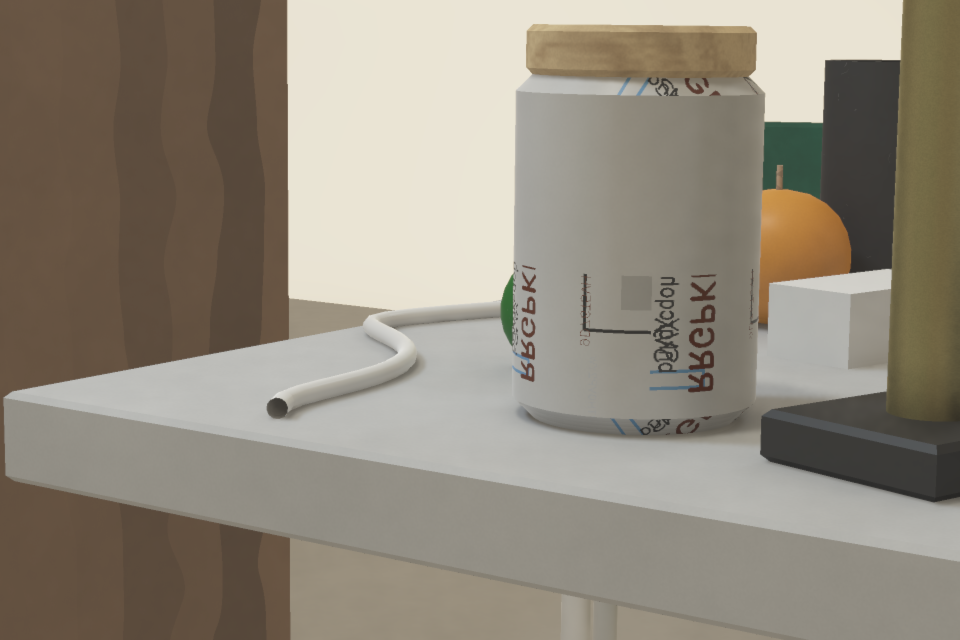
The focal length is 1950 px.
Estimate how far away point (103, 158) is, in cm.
112.0
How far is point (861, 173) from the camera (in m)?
0.810
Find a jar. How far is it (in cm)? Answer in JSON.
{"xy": [637, 227], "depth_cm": 56.5}
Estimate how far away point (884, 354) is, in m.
0.709
